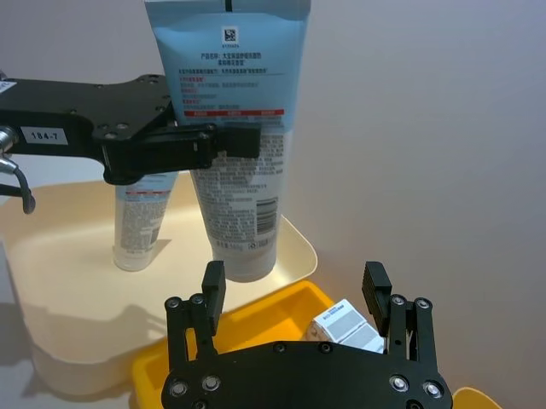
Q: How do the spot at pixel [177, 276] and the spot at pixel [496, 278] compare, which is closer to the camera?
A: spot at pixel [496, 278]
Q: Depth reading at the spot at pixel [331, 60] in cm?
A: 43.1
Q: Which has more distance from the camera: the spot at pixel [414, 354] or the spot at pixel [234, 153]?
A: spot at pixel [234, 153]
Q: How much distance separates the camera from the spot at pixel [333, 116] in cm?
A: 44.2
Q: Work out how far the spot at pixel [512, 304] is from the camera's viewpoint. (in cm)
A: 32.0
